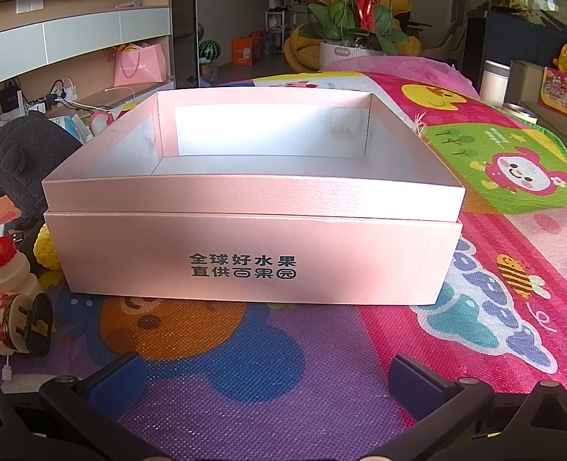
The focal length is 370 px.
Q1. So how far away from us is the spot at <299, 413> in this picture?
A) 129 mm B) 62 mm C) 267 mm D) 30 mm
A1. A

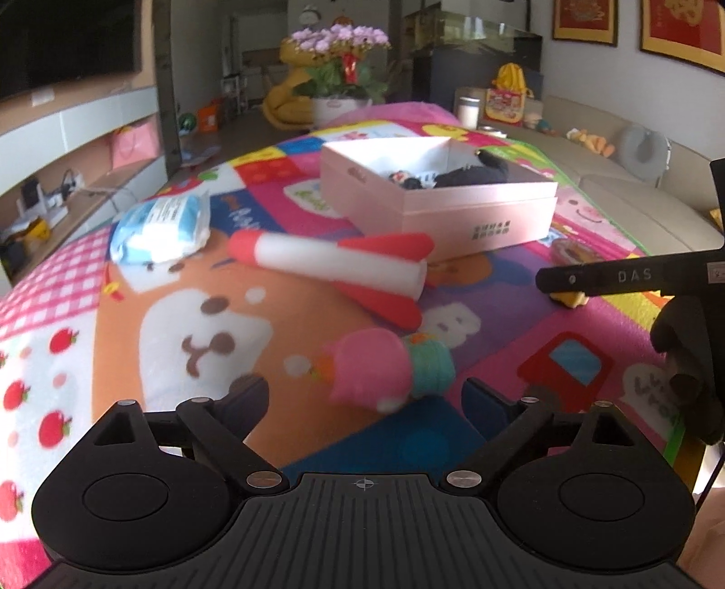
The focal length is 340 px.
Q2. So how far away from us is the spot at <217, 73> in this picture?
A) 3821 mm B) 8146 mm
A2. A

